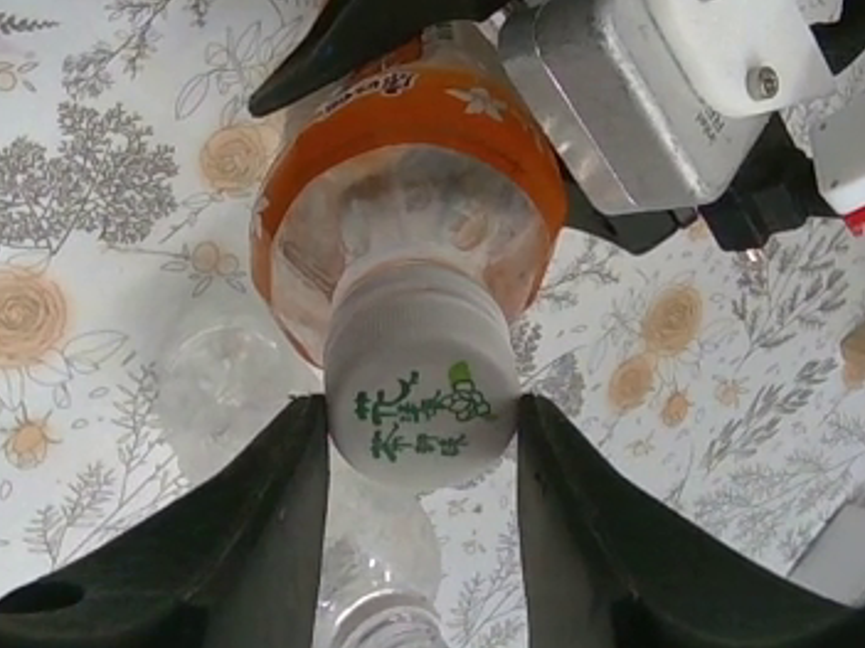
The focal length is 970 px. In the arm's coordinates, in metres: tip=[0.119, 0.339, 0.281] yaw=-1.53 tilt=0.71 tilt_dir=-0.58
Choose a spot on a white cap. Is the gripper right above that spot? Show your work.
White cap: pixel (417, 356)
Going straight down, the gripper lands at: (423, 416)
Error right in the image ≈ -0.004 m
Error up in the image ≈ 0.012 m
Image right, in the arm's axes = (cos(yaw), sin(yaw)) = (cos(-1.53), sin(-1.53)) = (0.041, -0.999)
Image up, in the arm's axes = (-sin(yaw), cos(yaw)) = (0.999, 0.041)
Move = error right × image right + error up × image up = -0.004 × (0.041, -0.999) + 0.012 × (0.999, 0.041) = (0.012, 0.004) m
Goal = tip + move = (0.119, 0.339) + (0.012, 0.004) = (0.131, 0.343) m
Distance to move = √(0.012² + 0.004²) = 0.013 m
Lined up (within 0.02 m)? 0.013 < 0.02, so yes
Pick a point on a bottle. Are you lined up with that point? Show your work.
Bottle: pixel (412, 205)
Going straight down, the gripper lands at: (423, 416)
Error right in the image ≈ 0.011 m
Error up in the image ≈ 0.027 m
Image right, in the arm's axes = (cos(yaw), sin(yaw)) = (cos(-1.53), sin(-1.53)) = (0.041, -0.999)
Image up, in the arm's axes = (-sin(yaw), cos(yaw)) = (0.999, 0.041)
Move = error right × image right + error up × image up = 0.011 × (0.041, -0.999) + 0.027 × (0.999, 0.041) = (0.027, -0.010) m
Goal = tip + move = (0.119, 0.339) + (0.027, -0.010) = (0.146, 0.329) m
Distance to move = √(0.027² + (-0.010)²) = 0.029 m
Lined up (within 0.02 m)? 0.029 ≥ 0.02, so no
